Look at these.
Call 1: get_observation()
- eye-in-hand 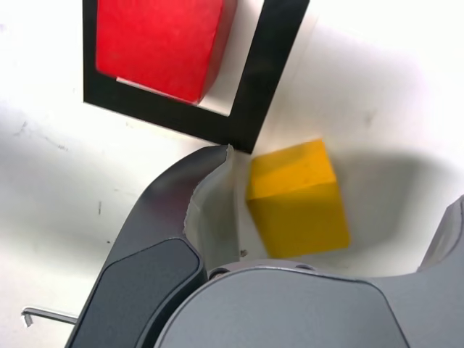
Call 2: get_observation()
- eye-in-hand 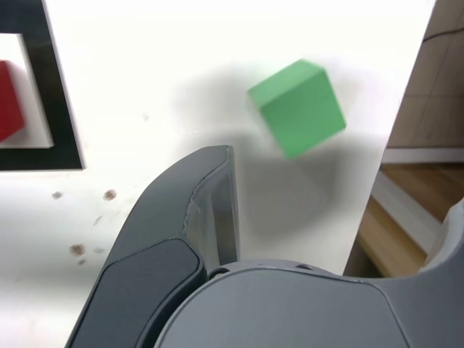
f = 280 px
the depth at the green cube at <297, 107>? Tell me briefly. The green cube at <297, 107> has a depth from the camera of 0.155 metres.
